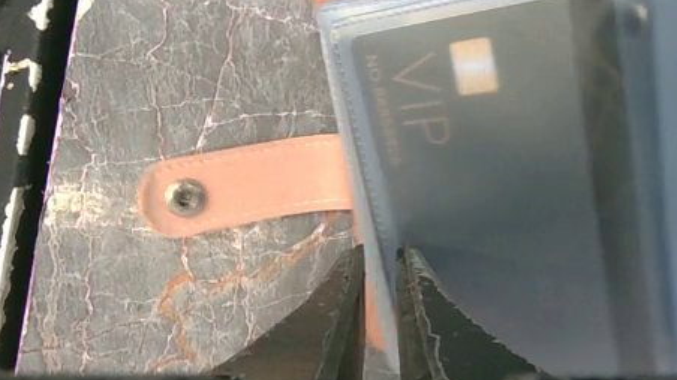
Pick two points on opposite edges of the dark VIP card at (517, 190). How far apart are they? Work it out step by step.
Physical size ≈ 5.9 cm
Endpoints: (388, 205), (634, 178)
Size in the image = √((634 − 388)² + (205 − 178)²) = 247 px
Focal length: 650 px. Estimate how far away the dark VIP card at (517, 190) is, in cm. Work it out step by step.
Distance from the camera = focal length × physical size ÷ size in the image = 650 × 5.9 ÷ 247 = 15.5 cm
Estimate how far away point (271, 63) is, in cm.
18.1
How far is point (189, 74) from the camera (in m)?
0.180
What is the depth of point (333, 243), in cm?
18.5
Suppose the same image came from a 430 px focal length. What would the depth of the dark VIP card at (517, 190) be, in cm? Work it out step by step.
Distance from the camera = focal length × physical size ÷ size in the image = 430 × 5.9 ÷ 247 = 10.3 cm
